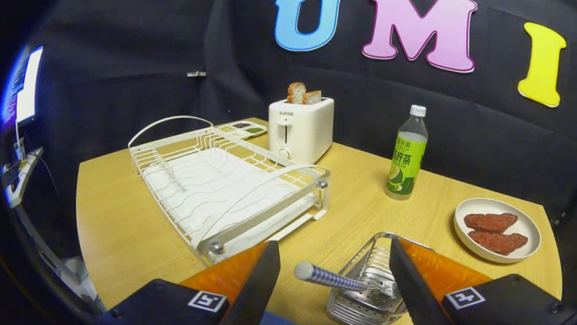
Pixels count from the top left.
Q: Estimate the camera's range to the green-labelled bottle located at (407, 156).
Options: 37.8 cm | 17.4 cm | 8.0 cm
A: 37.8 cm
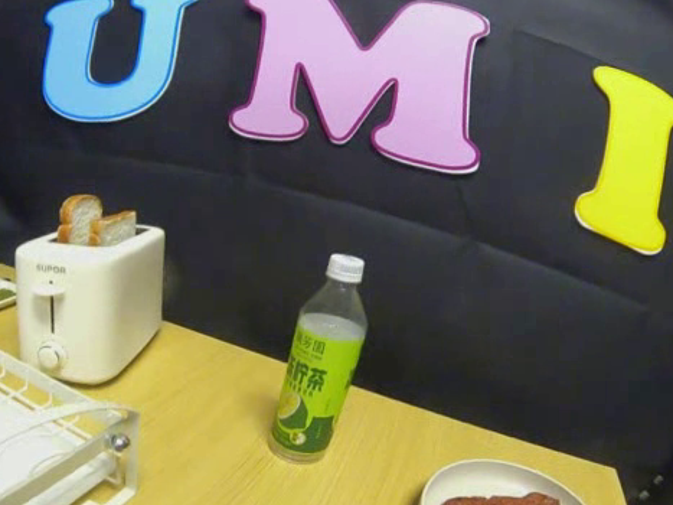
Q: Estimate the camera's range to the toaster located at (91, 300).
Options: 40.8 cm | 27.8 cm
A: 40.8 cm
